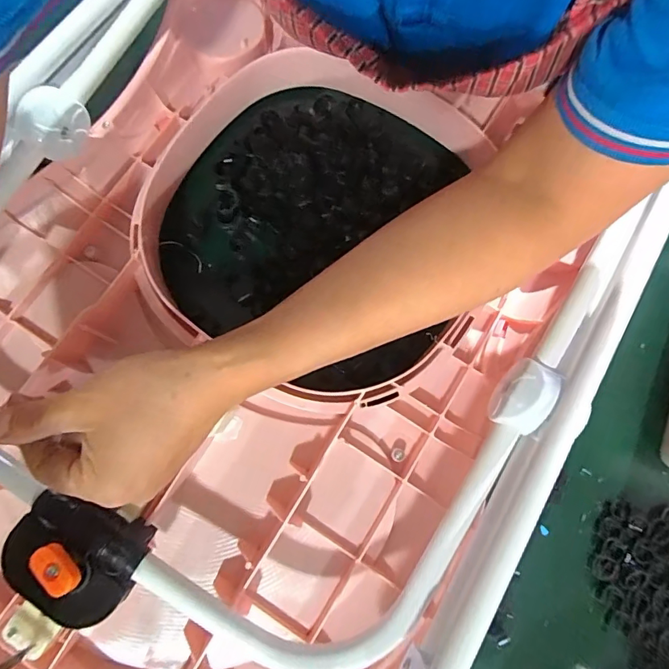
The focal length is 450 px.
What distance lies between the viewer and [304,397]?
334 mm

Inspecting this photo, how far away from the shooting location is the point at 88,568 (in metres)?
0.275

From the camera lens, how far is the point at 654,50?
0.557ft

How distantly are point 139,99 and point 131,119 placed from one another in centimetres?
1.7

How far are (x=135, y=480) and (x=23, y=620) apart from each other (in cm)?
15.4

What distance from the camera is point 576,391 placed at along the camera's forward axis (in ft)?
0.884

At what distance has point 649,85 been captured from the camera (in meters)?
0.175

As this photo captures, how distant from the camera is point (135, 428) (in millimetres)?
229

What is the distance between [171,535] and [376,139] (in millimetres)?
370

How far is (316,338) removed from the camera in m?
0.243

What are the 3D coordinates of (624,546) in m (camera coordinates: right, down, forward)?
(0.229, 0.167, 0.367)

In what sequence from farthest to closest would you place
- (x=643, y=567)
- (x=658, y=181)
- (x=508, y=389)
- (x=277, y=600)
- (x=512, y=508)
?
1. (x=643, y=567)
2. (x=277, y=600)
3. (x=508, y=389)
4. (x=512, y=508)
5. (x=658, y=181)

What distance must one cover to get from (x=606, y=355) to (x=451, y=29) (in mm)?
203

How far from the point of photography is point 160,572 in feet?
0.923

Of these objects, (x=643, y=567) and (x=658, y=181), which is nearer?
(x=658, y=181)

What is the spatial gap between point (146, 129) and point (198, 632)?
0.393 meters

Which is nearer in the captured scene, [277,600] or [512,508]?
[512,508]

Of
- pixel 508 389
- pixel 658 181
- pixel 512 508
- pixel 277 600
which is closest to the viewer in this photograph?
pixel 658 181

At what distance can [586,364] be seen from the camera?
27.6 centimetres

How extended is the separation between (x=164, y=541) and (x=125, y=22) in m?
0.399

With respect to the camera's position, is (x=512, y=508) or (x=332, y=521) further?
(x=332, y=521)

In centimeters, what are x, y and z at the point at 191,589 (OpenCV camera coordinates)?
(-9.1, 16.2, 28.7)

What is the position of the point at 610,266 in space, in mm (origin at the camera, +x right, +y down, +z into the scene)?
(183, -45, 299)
